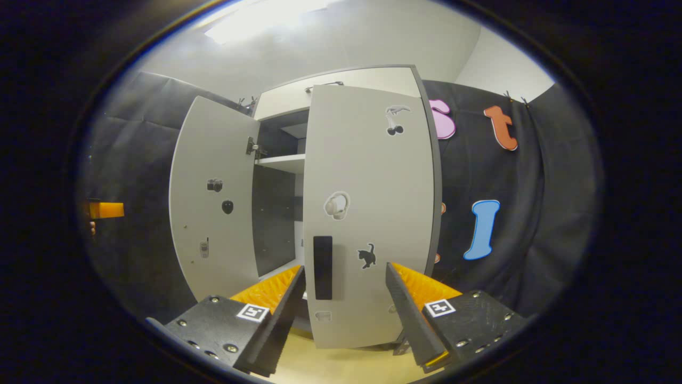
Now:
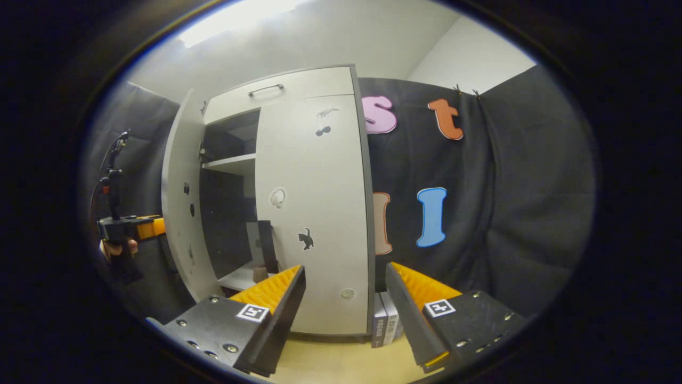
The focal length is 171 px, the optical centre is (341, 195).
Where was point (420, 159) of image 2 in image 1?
[477, 169]
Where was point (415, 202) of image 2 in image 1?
[470, 214]
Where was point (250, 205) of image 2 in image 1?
[299, 203]
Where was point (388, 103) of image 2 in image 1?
[445, 108]
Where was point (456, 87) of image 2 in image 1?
[506, 94]
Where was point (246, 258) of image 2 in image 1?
[289, 257]
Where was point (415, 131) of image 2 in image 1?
[472, 139]
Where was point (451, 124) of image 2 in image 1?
[506, 133]
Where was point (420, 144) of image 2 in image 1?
[477, 152]
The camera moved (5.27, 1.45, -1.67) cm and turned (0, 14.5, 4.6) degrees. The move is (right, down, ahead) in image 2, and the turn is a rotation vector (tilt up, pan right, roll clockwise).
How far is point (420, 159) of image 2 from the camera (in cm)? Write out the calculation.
In image 1: (477, 169)
Lens distortion: too large to triangulate
Depth by eye ≈ 68.4 cm
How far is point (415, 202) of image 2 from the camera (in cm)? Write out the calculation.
In image 1: (470, 214)
Lens distortion: too large to triangulate
Depth by eye ≈ 69.5 cm
